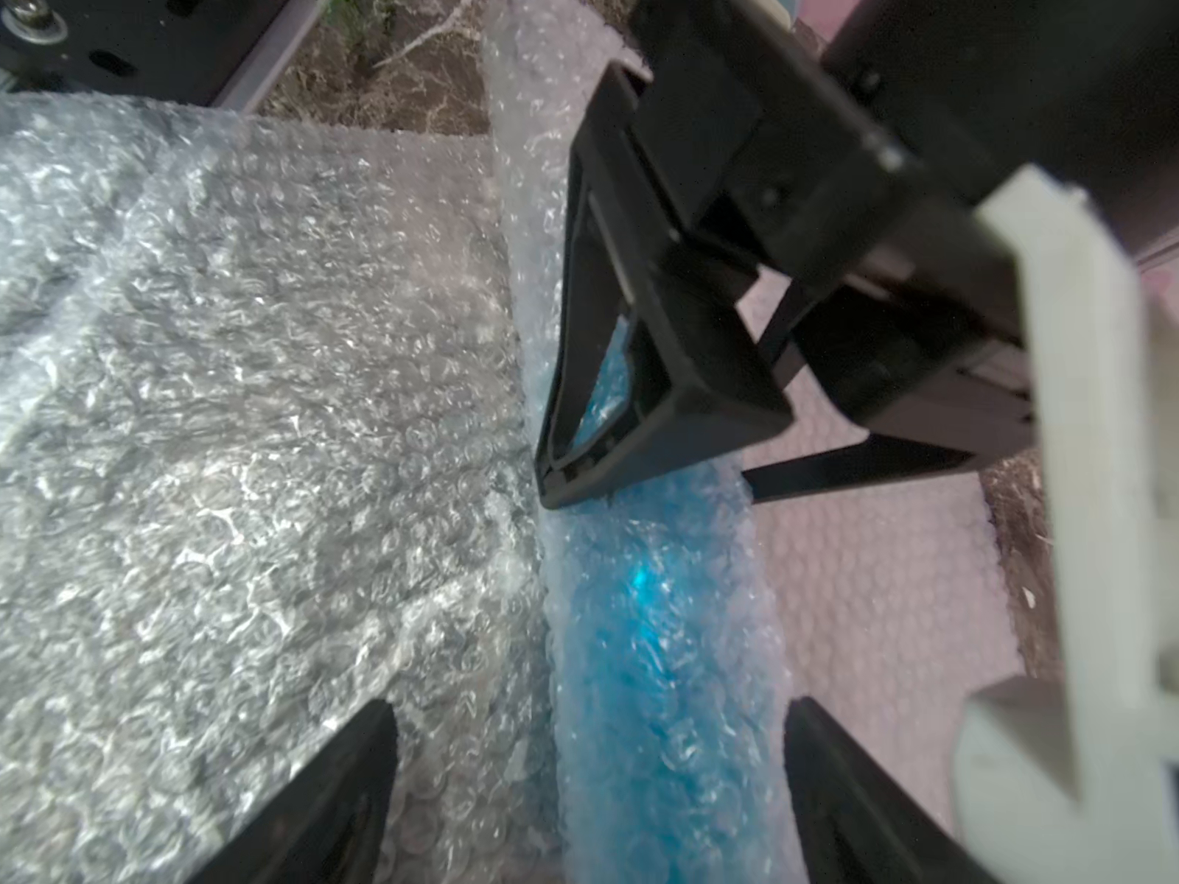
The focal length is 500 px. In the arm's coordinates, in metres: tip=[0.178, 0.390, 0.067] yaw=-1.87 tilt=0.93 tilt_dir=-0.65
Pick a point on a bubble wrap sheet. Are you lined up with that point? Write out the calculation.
Bubble wrap sheet: pixel (212, 489)
Spot straight below the gripper: (507, 704)
Error right in the image ≈ -0.083 m
Error up in the image ≈ 0.048 m
Image right, in the arm's axes = (cos(yaw), sin(yaw)) = (cos(-1.87), sin(-1.87)) = (-0.295, -0.956)
Image up, in the arm's axes = (-sin(yaw), cos(yaw)) = (0.956, -0.295)
Move = error right × image right + error up × image up = -0.083 × (-0.295, -0.956) + 0.048 × (0.956, -0.295) = (0.070, 0.065) m
Goal = tip + move = (0.178, 0.390) + (0.070, 0.065) = (0.248, 0.455) m
Distance to move = √(0.070² + 0.065²) = 0.096 m
Lined up (within 0.02 m)? 0.096 ≥ 0.02, so no
